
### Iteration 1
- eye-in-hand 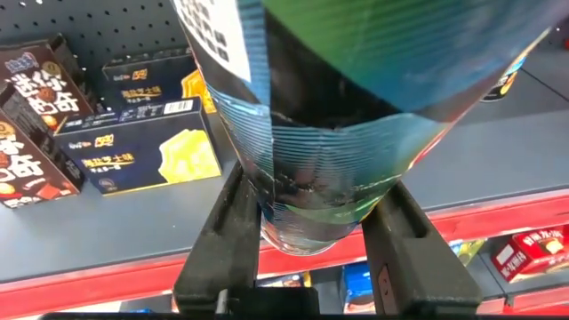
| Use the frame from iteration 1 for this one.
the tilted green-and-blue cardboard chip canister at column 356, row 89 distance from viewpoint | 4cm |

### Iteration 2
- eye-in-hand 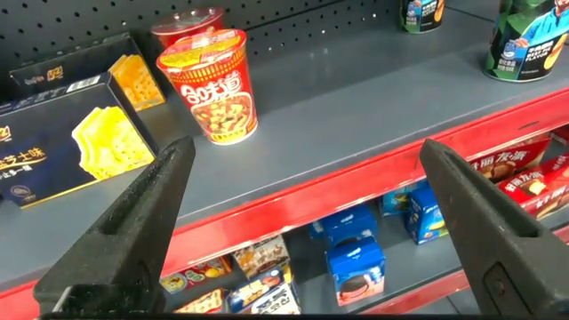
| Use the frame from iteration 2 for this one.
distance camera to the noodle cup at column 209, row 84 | 28cm |
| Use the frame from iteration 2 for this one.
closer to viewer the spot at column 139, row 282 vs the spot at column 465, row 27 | the spot at column 139, row 282 |
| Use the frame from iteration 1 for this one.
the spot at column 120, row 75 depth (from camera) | 41cm |
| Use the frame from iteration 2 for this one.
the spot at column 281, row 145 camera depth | 32cm |
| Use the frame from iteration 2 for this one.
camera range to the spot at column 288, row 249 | 69cm |
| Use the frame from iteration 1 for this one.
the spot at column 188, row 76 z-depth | 43cm |
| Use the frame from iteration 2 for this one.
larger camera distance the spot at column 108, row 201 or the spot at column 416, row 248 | the spot at column 416, row 248 |
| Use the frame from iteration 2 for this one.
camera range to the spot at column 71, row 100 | 28cm |
